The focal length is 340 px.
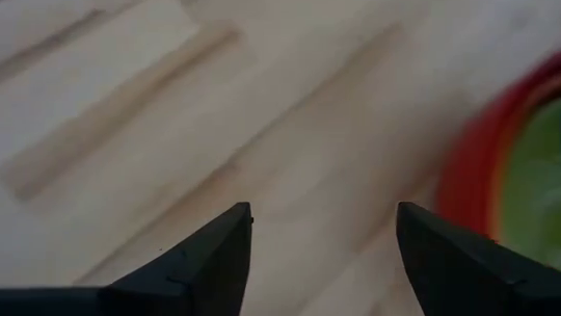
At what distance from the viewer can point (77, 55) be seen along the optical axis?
252 millimetres

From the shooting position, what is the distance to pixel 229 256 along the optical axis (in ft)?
0.261

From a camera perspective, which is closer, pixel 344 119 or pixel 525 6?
pixel 344 119

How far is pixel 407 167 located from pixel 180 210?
212 millimetres

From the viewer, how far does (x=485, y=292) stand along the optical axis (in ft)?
0.203

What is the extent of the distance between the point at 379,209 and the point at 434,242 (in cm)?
24.1

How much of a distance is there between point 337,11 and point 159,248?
0.839 ft

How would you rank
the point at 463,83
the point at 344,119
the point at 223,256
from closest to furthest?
the point at 223,256 < the point at 344,119 < the point at 463,83

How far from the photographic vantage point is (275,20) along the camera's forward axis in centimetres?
29.4

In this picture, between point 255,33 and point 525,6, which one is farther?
point 525,6

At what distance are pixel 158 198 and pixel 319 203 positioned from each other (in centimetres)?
13.3

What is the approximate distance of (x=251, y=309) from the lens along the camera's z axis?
0.916ft

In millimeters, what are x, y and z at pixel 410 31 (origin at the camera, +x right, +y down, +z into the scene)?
(131, -127, 330)

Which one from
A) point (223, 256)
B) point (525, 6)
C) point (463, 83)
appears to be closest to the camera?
point (223, 256)

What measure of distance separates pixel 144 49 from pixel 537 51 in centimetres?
42.5

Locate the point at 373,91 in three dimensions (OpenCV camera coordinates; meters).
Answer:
(0.088, -0.063, 0.316)

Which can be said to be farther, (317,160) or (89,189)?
(317,160)

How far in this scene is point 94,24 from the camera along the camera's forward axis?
0.255m

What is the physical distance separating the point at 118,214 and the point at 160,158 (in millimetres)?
51

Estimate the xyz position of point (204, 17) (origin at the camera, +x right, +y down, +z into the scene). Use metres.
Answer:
(-0.062, -0.115, 0.277)

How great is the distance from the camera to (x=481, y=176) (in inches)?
9.02

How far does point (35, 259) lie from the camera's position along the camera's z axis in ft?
0.786

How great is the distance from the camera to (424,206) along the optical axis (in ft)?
1.068
